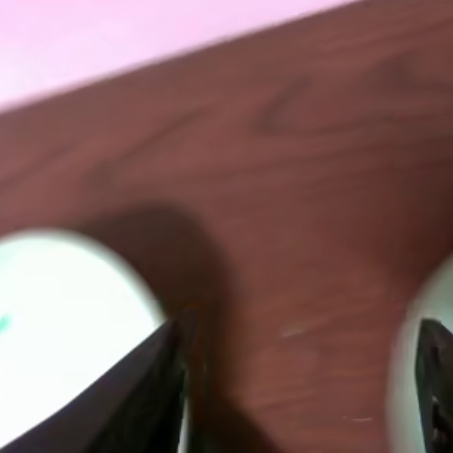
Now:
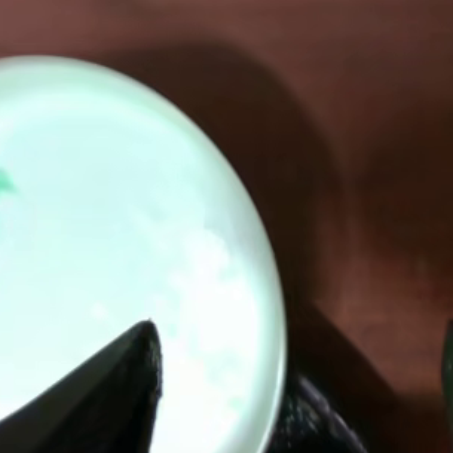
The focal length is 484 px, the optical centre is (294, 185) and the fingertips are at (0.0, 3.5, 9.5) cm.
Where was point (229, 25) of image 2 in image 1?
[170, 191]
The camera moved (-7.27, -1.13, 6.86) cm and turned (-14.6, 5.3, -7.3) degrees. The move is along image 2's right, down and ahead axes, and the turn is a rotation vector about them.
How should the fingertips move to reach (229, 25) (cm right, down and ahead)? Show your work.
In image 1: (170, 191)
Lens distortion: small
With the camera's turn undone = (170, 191) rotated by (14.6, -5.3, 7.3) degrees = (124, 44)
Shift in x = 124 − 229 = -105 px
Pixels from centre = 124 − 294 = -170 px
Depth = (focal length × move right − pixels from centre × move ahead) / shift = (484 × (-7.27) − (-170) × 6.86) / (-105) = (-3518.68 − (-1166.2)) / (-105) = -2352.48 / (-105) = 22.4 cm
Right of the camera = (x − centre x) × depth / focal length = (229 − 294) × 22.4 / 484 = -3.0 cm
Down from the camera = (y − centre y) × depth / focal length = (25 − 185) × 22.4 / 484 = -7.4 cm
Offset = (right, down, depth) − fingertips = (-3.0, -7.4, 22.4) − (0.0, 3.5, 9.5) = (-3.0, -10.9, 12.9) cm
Would closing now pinch that exact spot? no
